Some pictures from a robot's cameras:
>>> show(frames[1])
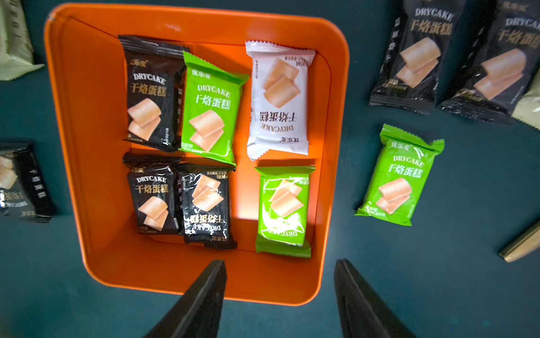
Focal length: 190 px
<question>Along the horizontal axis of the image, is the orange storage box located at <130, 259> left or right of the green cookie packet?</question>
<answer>Left</answer>
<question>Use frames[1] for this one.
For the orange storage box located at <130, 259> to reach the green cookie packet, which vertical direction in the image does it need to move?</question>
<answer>Up</answer>
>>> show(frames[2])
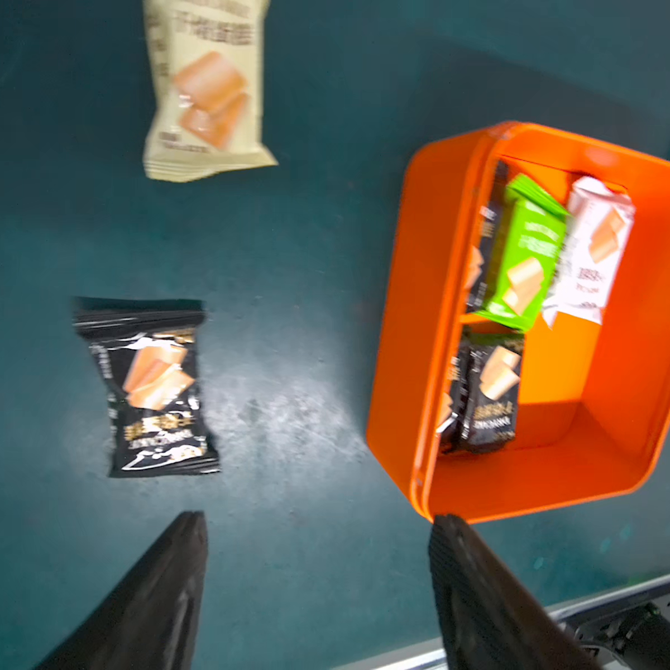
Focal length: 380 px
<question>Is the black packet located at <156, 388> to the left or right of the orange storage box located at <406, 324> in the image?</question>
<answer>Left</answer>
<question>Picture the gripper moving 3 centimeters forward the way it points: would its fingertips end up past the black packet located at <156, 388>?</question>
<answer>No</answer>
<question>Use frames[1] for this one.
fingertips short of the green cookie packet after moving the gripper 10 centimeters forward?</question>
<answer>No</answer>
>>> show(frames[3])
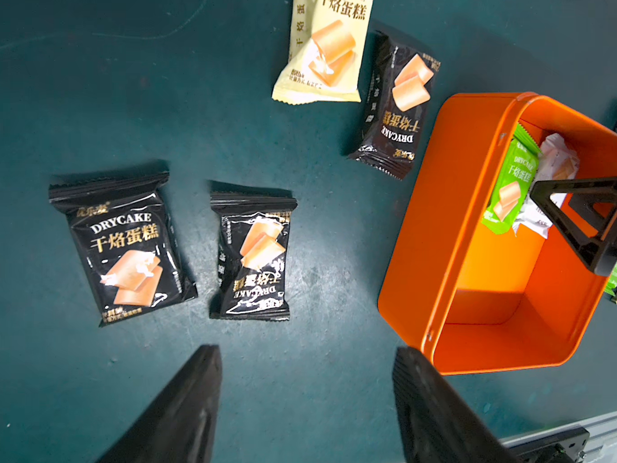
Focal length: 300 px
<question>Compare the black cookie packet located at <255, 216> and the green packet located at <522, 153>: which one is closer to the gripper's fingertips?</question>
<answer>The black cookie packet</answer>
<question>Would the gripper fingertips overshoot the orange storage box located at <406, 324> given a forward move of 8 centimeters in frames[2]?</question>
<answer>No</answer>
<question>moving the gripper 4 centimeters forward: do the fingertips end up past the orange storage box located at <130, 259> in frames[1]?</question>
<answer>No</answer>
